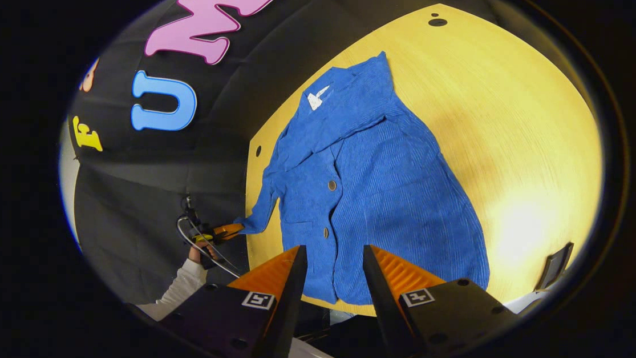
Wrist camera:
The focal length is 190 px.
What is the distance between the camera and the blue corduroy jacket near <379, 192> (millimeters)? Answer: 285 mm
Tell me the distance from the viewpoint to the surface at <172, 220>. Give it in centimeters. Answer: 76.7 cm
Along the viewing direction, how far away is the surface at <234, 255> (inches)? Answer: 41.7 in
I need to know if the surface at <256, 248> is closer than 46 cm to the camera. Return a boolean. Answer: false
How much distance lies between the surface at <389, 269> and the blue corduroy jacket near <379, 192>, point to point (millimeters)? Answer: 197 mm
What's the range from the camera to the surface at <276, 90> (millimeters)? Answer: 618 mm
